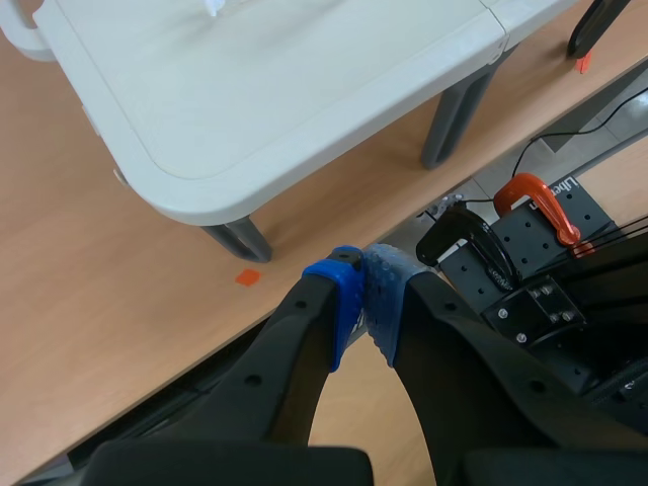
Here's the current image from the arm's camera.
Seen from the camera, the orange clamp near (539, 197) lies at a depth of 17.5 inches.
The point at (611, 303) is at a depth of 13.1 inches.
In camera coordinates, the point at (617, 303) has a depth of 12.9 inches.
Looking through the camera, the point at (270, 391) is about 2.6 inches away.
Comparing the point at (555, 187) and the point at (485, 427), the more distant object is the point at (555, 187).
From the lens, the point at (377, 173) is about 19.5 inches away.
